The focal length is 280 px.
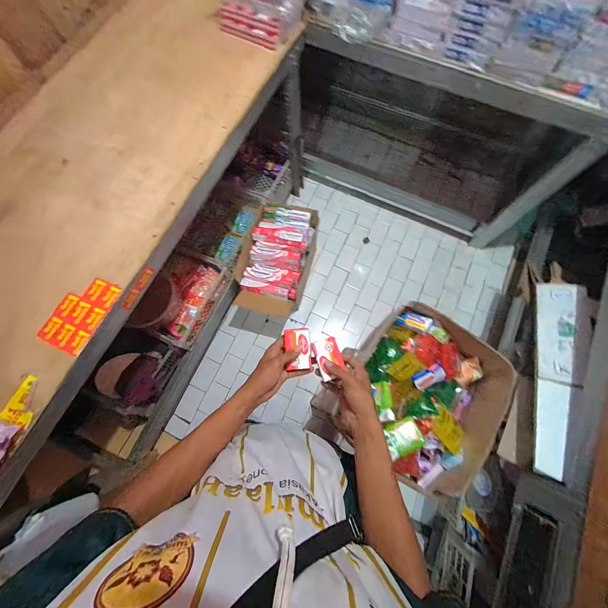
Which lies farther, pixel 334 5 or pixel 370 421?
pixel 334 5

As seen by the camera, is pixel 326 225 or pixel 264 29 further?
pixel 326 225

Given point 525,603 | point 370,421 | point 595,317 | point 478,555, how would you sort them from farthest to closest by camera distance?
point 478,555
point 595,317
point 525,603
point 370,421

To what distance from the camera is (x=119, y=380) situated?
1.108 meters

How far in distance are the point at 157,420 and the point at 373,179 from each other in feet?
5.772

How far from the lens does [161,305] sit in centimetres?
127.7

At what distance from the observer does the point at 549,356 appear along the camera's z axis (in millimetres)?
802

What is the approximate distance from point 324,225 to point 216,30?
92.9cm

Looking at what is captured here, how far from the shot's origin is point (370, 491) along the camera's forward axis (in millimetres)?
426

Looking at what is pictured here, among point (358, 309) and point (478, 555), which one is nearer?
point (478, 555)

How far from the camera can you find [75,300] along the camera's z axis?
0.653 m

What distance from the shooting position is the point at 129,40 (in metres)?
0.896

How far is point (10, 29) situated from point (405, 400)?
54.87 inches

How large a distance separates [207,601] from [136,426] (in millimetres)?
1343

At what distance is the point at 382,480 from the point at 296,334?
10.83 inches

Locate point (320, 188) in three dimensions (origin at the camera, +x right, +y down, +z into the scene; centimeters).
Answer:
(9.8, -66.9, 162.5)

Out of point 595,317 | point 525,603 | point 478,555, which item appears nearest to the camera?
point 525,603

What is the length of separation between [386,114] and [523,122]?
64.6cm

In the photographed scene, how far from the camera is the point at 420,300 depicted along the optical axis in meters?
1.451

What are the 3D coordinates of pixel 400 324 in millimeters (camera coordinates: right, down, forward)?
(241, 51, 699)

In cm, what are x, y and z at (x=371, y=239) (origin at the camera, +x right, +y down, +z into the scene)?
(37.5, -35.6, 155.4)

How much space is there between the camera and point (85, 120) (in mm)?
814

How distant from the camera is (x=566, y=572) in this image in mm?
563
